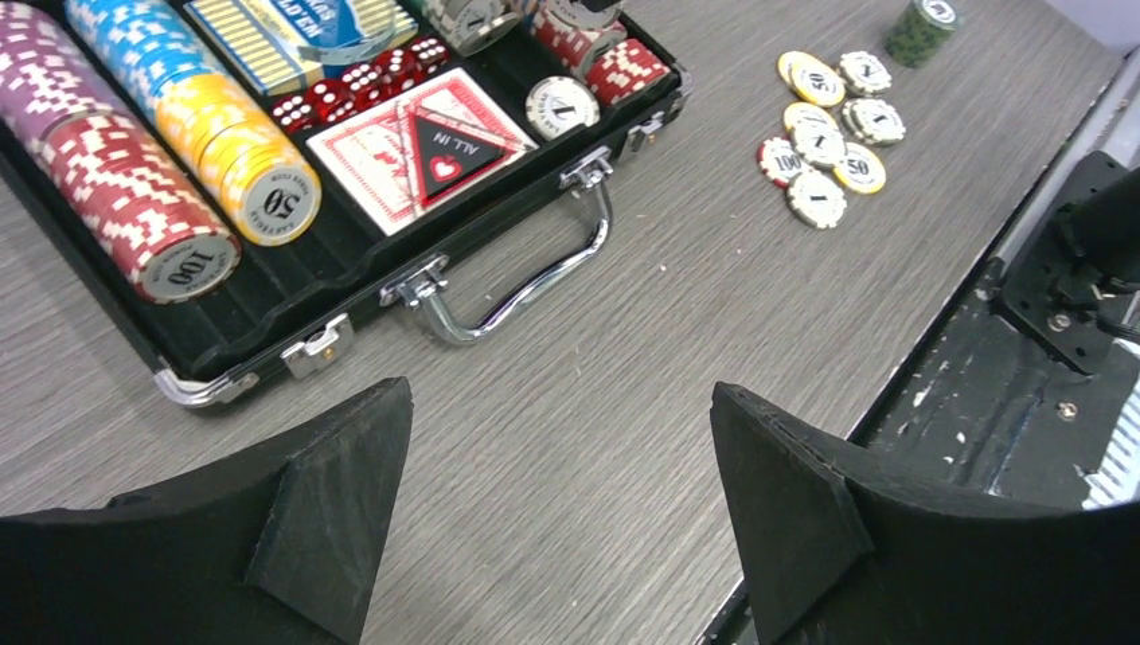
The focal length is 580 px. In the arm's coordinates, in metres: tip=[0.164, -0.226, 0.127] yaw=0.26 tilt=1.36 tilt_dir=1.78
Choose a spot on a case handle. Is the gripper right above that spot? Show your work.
Case handle: at (417, 288)
Where the gripper would land: (505, 487)
Gap right in the image ≈ -0.044 m
Gap up in the image ≈ 0.073 m
Image right, in the arm's axes = (cos(yaw), sin(yaw)) = (cos(0.26), sin(0.26)) = (0.966, 0.257)
Image up, in the arm's axes = (-sin(yaw), cos(yaw)) = (-0.257, 0.966)
Move = gap right · image right + gap up · image up = -0.044 · (0.966, 0.257) + 0.073 · (-0.257, 0.966) = (-0.061, 0.059) m
Target = tip + move = (0.164, -0.226) + (-0.061, 0.059) = (0.103, -0.167) m
Distance to move = √((-0.061)² + 0.059²) = 0.085 m
Lined up (within 0.02 m)? 0.085 ≥ 0.02, so no
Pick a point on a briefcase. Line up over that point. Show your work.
Briefcase: at (262, 329)
Where the gripper would land: (505, 487)
Gap right in the image ≈ -0.097 m
Gap up in the image ≈ 0.045 m
Image right, in the arm's axes = (cos(yaw), sin(yaw)) = (cos(0.26), sin(0.26)) = (0.966, 0.257)
Image up, in the arm's axes = (-sin(yaw), cos(yaw)) = (-0.257, 0.966)
Move = gap right · image right + gap up · image up = -0.097 · (0.966, 0.257) + 0.045 · (-0.257, 0.966) = (-0.105, 0.019) m
Target = tip + move = (0.164, -0.226) + (-0.105, 0.019) = (0.059, -0.207) m
Distance to move = √((-0.105)² + 0.019²) = 0.107 m
Lined up before moving (within 0.02 m)? 0.107 ≥ 0.02, so no
